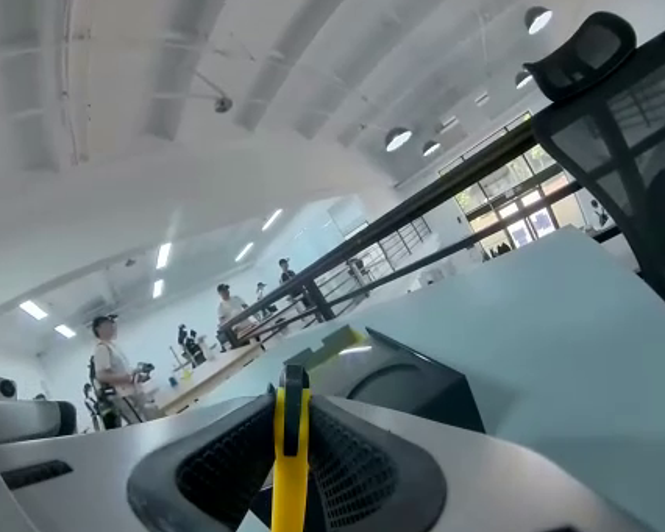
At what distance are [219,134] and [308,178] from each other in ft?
5.608

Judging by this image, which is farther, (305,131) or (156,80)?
(305,131)

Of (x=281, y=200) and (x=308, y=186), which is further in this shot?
(x=308, y=186)

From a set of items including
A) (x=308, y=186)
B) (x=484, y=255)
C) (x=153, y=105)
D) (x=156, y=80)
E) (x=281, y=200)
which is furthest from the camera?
(x=484, y=255)

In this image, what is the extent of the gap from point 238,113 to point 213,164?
1068 mm

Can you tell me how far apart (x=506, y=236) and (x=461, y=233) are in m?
1.316

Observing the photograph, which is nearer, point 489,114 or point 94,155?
point 94,155

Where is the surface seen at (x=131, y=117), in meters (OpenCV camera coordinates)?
(-2.208, -1.772, 1.879)

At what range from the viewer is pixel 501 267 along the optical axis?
0.533 m

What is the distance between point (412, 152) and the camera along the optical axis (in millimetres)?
6175

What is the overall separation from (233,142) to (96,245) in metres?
2.515

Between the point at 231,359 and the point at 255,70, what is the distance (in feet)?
11.559

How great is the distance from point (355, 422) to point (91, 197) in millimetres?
2980

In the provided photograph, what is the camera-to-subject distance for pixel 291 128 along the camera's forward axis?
167.48 inches

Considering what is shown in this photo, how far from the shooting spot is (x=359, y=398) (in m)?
0.214

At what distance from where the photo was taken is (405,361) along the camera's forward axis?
239 mm

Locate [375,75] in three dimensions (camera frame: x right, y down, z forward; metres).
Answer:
(0.868, -3.377, 3.643)

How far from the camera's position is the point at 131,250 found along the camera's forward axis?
1821mm

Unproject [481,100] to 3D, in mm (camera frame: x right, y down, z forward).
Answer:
(3562, -3804, 4574)

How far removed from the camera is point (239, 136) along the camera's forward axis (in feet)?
11.106

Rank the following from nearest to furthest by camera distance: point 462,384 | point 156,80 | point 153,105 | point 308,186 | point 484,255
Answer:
point 462,384
point 156,80
point 153,105
point 308,186
point 484,255

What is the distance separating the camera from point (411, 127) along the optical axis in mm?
5404

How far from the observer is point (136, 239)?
6.145ft
